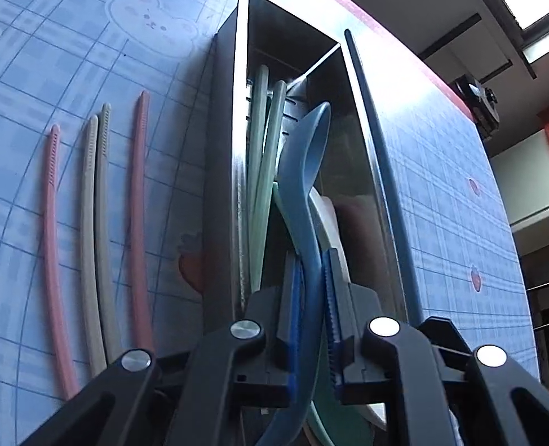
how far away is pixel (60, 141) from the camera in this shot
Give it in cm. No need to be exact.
Maybe 13 cm.
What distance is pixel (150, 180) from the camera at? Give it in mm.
The camera is 152 mm from pixel (150, 180).
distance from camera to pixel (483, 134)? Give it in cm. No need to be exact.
About 111 cm.
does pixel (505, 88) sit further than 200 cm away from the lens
No.
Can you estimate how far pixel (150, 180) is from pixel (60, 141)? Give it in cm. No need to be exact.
About 5 cm, straight-line.
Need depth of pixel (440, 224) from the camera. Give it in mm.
310 mm.
